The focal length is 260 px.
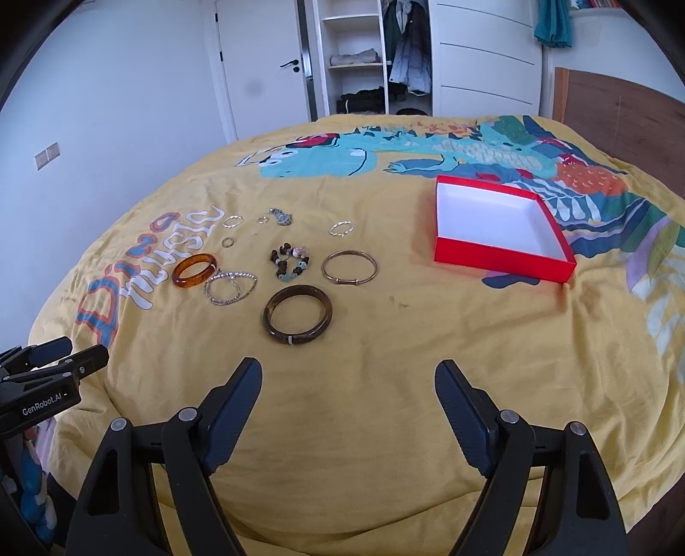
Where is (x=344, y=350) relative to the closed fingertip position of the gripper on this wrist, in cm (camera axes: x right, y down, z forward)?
(-0.5, 1.8, 11.4)

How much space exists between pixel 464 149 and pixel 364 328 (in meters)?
0.688

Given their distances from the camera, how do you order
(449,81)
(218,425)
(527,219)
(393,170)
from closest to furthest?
(218,425)
(527,219)
(393,170)
(449,81)

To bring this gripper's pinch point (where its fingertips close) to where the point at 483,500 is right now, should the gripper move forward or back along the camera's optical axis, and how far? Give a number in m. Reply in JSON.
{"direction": "back", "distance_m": 0.089}

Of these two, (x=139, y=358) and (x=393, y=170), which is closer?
(x=139, y=358)

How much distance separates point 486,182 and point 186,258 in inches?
20.78

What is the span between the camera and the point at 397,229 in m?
0.375

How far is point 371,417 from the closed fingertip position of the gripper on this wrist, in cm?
9.1

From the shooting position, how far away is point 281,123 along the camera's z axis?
1837 millimetres

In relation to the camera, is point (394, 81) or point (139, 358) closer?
point (139, 358)

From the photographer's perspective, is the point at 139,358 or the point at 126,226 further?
the point at 126,226

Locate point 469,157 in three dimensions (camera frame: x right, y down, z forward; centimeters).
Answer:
(32.8, -36.4, 59.5)

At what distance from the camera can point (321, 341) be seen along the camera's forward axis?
0.253 m

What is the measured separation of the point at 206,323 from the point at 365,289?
18.9 centimetres

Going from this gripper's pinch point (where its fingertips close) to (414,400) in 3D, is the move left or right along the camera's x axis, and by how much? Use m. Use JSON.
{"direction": "right", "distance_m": 0.053}

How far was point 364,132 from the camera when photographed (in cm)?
78.7

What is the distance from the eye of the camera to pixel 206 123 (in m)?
1.736

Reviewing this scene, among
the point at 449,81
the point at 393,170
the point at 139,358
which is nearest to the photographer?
the point at 139,358

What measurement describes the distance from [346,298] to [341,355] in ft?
0.241

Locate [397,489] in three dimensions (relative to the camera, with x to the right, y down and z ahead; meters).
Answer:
(0.036, 0.144, 0.151)

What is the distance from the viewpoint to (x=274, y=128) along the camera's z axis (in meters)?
1.893

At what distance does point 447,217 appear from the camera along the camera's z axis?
1.271ft

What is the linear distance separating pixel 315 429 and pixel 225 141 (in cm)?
268.6

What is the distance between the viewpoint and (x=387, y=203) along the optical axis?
43.0 cm

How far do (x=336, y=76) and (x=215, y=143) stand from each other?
1273 mm

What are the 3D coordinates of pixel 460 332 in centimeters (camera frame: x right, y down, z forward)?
(11.0, 3.9, 24.1)

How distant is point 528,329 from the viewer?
22.9 centimetres
